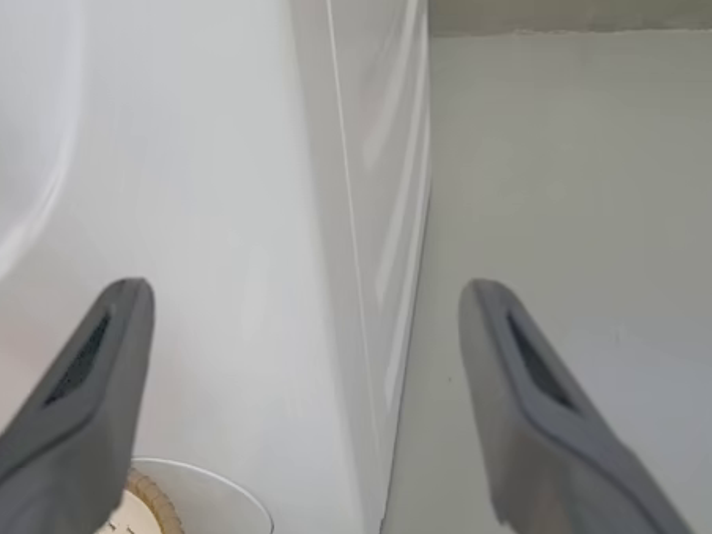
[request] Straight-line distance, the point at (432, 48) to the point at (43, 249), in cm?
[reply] 84.5
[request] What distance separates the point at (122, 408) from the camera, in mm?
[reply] 88
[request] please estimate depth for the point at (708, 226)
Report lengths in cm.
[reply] 76.5
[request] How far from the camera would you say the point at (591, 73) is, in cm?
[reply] 99.8
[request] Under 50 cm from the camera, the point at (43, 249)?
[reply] Yes
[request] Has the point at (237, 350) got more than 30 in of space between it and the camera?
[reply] No
